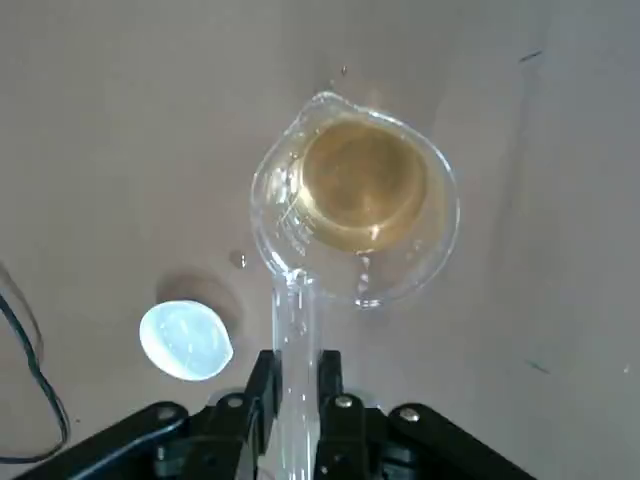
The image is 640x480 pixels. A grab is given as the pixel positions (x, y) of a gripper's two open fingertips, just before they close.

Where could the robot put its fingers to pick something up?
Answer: [[142, 295], [244, 357]]

